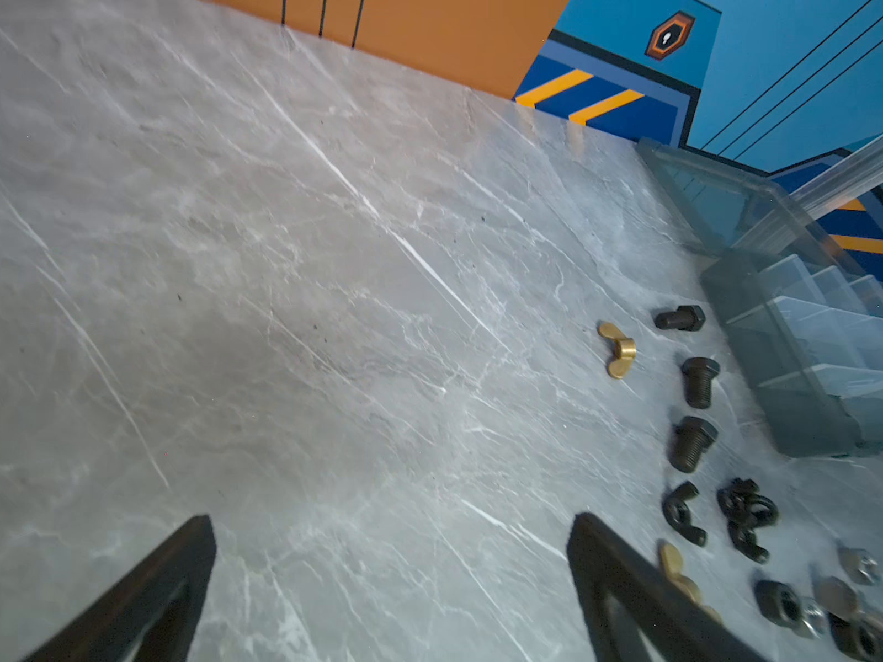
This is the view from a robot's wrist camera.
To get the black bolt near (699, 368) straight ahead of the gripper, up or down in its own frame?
down
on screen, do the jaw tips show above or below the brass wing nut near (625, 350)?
below
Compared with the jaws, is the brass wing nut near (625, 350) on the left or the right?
right
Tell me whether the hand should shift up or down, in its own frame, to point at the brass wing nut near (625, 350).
down
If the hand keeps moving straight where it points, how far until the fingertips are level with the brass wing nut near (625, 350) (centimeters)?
20.9
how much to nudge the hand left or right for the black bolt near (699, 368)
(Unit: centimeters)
right 27.7
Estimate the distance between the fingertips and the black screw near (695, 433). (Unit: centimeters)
31.6
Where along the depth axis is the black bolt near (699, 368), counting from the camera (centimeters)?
33.2
